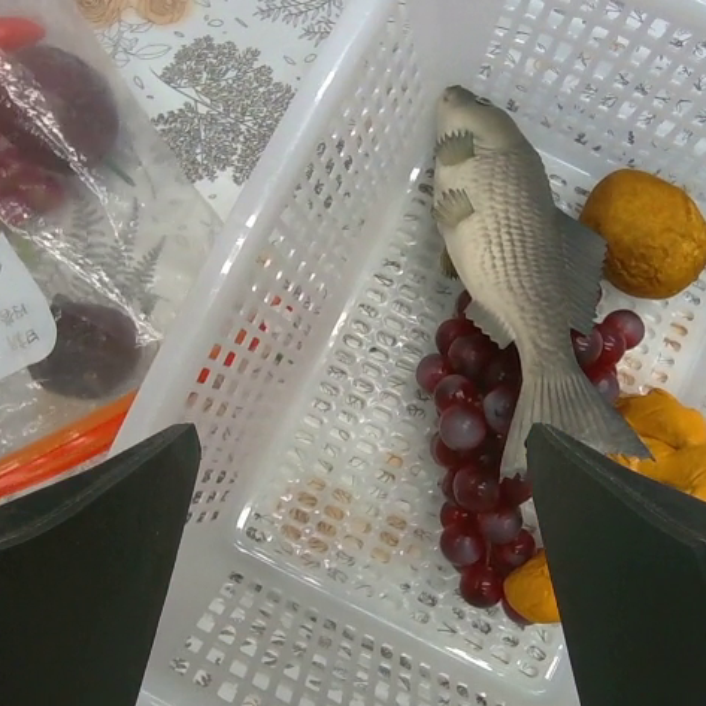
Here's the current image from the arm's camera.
Query: how far the white perforated basket located at (314, 603) from gripper fingers
Report lengths in inches. Roughly is fine. Digits only.
Result: 7
Query: how far the grey fish located at (526, 261) from gripper fingers
Report lengths in inches. Roughly is fine. Digits only.
Result: 6
Query: how far the dark purple round fruit located at (94, 357) from gripper fingers
Report lengths in inches. Roughly is fine. Digits only.
Result: 9
